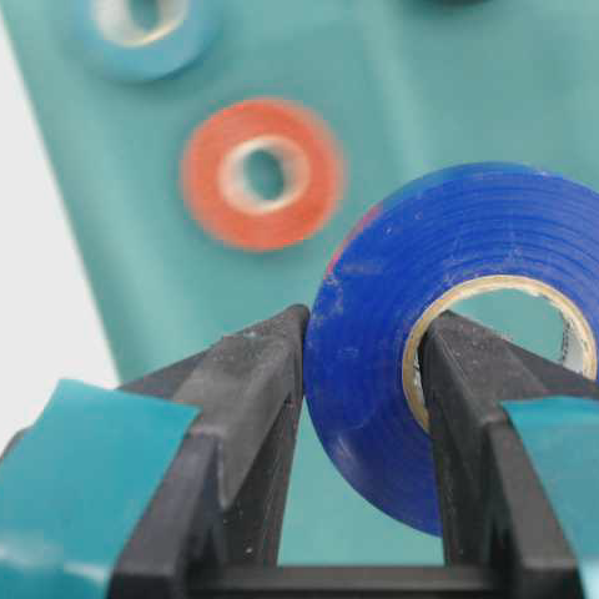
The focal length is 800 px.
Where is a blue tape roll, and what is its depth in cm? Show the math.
Location: (131, 53)
Edge pixels: (79, 40), (211, 40)
Span in pixels = 211 − 79 = 132 px
Real span ≈ 6.6 cm
Depth = focal length × real span / span in pixels = 800 × 6.6 / 132 = 40.0 cm
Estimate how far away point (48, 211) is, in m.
0.423
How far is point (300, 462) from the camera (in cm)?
43.4
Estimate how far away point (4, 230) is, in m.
0.425
